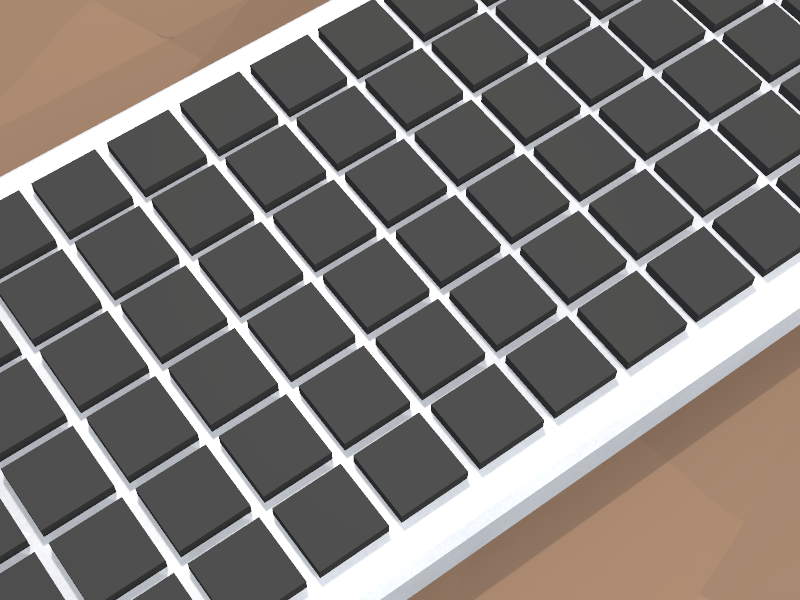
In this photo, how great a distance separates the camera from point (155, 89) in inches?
14.21

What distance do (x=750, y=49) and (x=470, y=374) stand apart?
0.353 ft

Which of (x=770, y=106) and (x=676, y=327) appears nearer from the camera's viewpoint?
(x=676, y=327)

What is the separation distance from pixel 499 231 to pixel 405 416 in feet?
0.161

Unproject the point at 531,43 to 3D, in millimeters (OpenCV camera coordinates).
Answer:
(31, -60, 348)

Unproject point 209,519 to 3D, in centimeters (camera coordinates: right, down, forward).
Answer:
(-3.6, 4.2, 28.4)

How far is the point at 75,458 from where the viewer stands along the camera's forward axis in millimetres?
291

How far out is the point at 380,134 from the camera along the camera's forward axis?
332mm

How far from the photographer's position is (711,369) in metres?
0.307

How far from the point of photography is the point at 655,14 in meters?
0.351

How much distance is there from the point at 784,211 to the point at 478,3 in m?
0.090

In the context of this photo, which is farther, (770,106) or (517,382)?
(770,106)

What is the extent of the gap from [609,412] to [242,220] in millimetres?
88

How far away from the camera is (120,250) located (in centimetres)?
31.6

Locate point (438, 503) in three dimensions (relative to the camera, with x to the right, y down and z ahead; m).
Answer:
(0.007, 0.039, 0.289)

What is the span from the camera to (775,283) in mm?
316

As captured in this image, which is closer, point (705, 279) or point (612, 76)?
point (705, 279)

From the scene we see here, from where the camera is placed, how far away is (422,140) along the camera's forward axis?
33.2 cm

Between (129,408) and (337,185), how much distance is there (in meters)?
0.068

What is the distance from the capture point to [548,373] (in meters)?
0.301

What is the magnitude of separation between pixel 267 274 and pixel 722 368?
97mm
